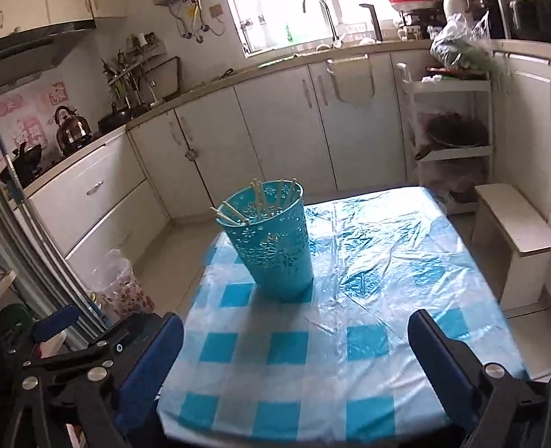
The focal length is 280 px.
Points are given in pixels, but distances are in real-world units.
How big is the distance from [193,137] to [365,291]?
1.31 m

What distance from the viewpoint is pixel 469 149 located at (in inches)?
35.61

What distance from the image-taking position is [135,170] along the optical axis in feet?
5.05

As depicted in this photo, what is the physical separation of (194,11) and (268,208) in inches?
72.79

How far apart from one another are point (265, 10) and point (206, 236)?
1523 millimetres

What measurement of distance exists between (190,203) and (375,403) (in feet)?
5.29

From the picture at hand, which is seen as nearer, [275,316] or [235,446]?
[235,446]

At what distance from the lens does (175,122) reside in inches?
54.81

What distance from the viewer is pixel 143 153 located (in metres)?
1.54

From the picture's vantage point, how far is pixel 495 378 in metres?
0.06

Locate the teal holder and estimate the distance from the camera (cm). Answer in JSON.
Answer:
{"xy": [273, 242], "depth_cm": 39.0}

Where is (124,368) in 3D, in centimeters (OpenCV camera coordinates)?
(-5.1, 4.6, 7.2)

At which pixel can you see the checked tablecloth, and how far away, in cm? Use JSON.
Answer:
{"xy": [341, 341], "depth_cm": 34.5}

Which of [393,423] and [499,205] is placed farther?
[499,205]

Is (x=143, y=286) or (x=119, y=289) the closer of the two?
(x=119, y=289)

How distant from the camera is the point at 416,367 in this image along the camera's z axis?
0.28m

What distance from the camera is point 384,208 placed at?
1.880ft

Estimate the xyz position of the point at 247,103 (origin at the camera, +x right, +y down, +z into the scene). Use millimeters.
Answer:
(-142, -593, 1273)

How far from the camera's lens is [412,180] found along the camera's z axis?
1.30m
